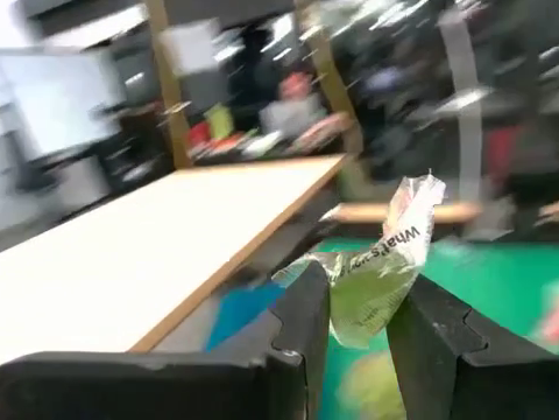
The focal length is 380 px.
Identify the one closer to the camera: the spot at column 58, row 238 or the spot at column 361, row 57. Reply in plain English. The spot at column 58, row 238 is nearer.
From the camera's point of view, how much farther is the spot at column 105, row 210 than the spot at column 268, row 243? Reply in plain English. Something like 1.6 ft.
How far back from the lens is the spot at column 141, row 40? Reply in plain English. Looks like 12.4 ft.
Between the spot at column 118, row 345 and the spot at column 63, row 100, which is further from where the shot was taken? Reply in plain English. The spot at column 63, row 100, I'd say.
